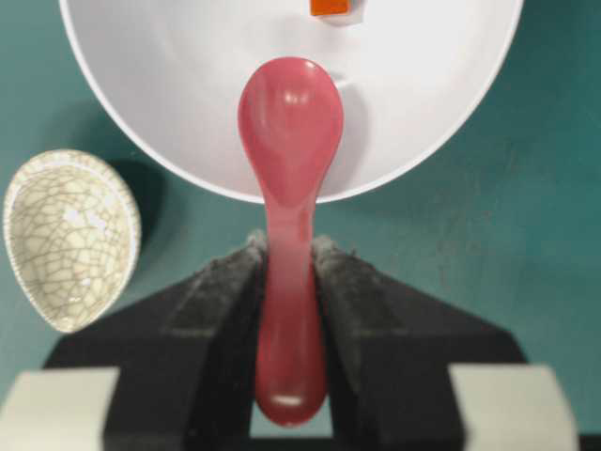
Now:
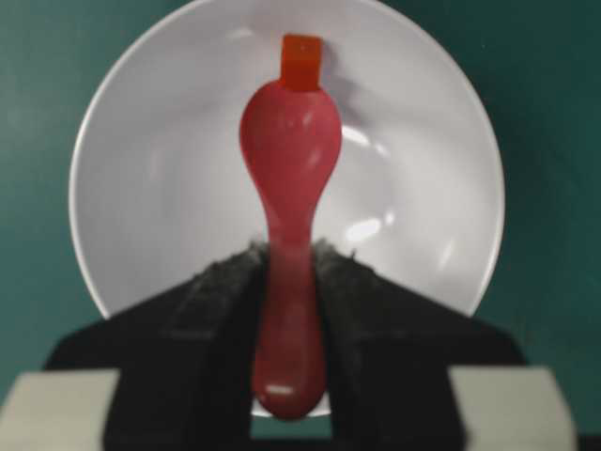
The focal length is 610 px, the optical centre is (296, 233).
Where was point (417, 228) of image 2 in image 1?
[419, 44]
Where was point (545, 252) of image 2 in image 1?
[545, 92]
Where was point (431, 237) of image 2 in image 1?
[431, 55]
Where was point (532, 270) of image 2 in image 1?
[528, 109]
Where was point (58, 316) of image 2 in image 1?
[44, 88]
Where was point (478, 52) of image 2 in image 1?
out of view
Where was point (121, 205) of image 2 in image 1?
out of view
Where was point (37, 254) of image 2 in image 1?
[24, 19]
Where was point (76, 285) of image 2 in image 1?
[64, 58]
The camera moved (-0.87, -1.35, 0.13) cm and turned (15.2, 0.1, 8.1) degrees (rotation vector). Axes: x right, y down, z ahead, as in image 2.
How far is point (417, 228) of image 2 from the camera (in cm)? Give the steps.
In image 1: (419, 44)
Lens distortion: small
With the camera's turn undone = (419, 44) rotated by (-15.2, -0.1, -8.1) degrees = (397, 197)
Parallax in y = 197 - 228 = -31 px
Pixels from centre = 197 - 233 = -36 px
Depth = (focal length * move down - pixels from centre * move ahead) / parallax = (610 * (-1.35) - (-36) * 0.13) / (-31) = (-823.5 - (-4.68)) / (-31) = -818.82 / (-31) = 26.4 cm
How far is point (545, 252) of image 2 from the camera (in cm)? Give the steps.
In image 1: (545, 92)
Lens distortion: small
With the camera's turn undone = (545, 92) rotated by (-15.2, -0.1, -8.1) degrees = (525, 224)
Parallax in y = 224 - 252 = -28 px
Pixels from centre = 224 - 233 = -9 px
Depth = (focal length * move down - pixels from centre * move ahead) / parallax = (610 * (-1.35) - (-9) * 0.13) / (-28) = (-823.5 - (-1.17)) / (-28) = -822.33 / (-28) = 29.4 cm
